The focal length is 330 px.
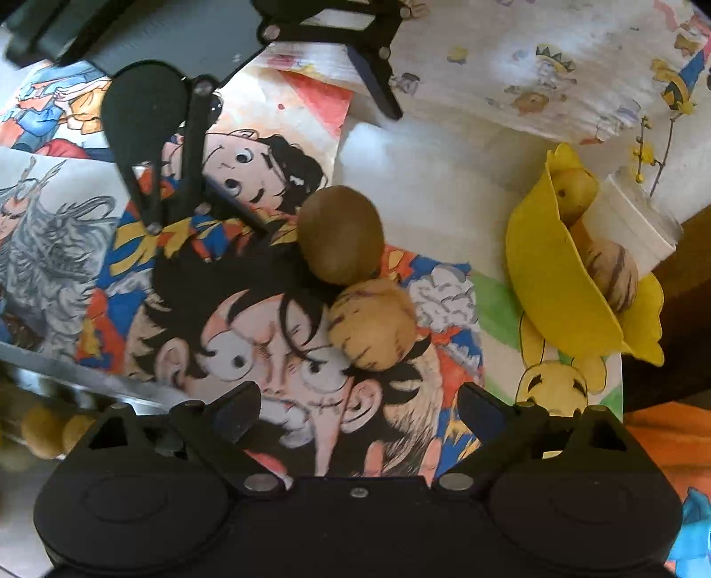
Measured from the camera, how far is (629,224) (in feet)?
0.584

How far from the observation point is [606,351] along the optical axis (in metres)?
0.219

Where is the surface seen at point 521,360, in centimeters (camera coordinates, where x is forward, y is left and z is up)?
(26.4, -14.1, -4.7)

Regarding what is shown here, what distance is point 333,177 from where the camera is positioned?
25.0 centimetres

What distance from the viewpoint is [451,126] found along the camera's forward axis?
0.285m

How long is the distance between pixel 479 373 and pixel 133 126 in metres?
0.247

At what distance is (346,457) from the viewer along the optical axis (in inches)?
7.06

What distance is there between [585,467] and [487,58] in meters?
0.273

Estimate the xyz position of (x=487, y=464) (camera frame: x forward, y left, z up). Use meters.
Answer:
(0.060, -0.027, -0.033)

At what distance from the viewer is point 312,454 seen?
17.3cm

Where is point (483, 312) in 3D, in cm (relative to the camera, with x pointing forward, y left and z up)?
(26.1, -10.2, -0.4)

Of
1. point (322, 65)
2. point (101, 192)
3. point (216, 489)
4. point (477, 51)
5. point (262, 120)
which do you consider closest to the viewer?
point (216, 489)

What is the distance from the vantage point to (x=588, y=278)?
0.181 m

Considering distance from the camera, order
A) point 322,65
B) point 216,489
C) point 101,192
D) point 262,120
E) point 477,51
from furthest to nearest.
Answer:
point 262,120 → point 322,65 → point 477,51 → point 101,192 → point 216,489

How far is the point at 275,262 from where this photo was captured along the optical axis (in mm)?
204

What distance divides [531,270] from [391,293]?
5.51 inches

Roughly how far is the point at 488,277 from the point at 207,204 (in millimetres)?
230

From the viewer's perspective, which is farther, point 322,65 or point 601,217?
point 322,65

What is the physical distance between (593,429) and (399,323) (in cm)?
11.4

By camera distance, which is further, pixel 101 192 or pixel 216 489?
pixel 101 192

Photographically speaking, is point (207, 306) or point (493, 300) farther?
point (493, 300)

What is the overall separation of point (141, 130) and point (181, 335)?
0.363ft

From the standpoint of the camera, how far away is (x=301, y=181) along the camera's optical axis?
0.776 feet
